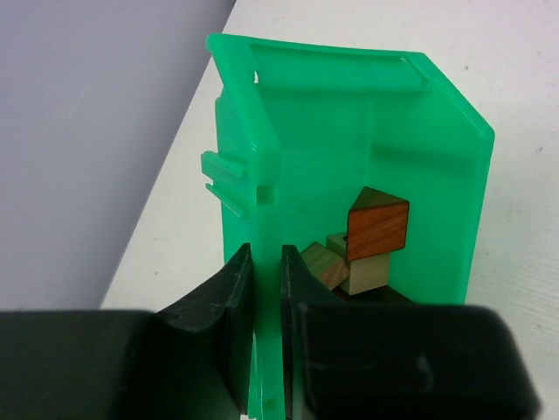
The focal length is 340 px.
Point to a green plastic bin.
(349, 131)
How far does the surface at (17, 165) lie from the point of view of this shot (centimetres)? Digits only.
38.3
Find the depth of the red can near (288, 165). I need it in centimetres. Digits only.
red can not visible
